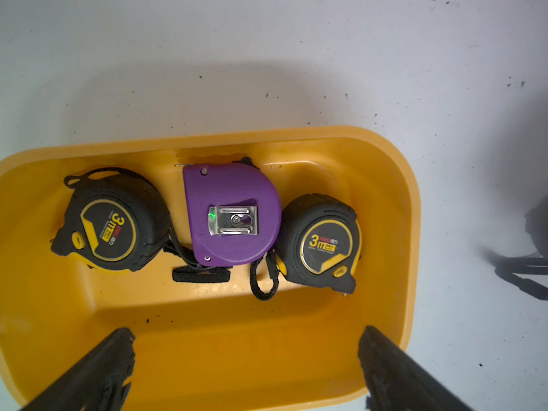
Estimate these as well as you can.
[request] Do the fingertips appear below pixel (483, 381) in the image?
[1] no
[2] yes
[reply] [1] no
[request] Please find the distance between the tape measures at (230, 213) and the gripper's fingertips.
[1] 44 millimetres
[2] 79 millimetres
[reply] [2] 79 millimetres
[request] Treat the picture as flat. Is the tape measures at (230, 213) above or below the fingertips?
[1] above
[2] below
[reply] [1] above
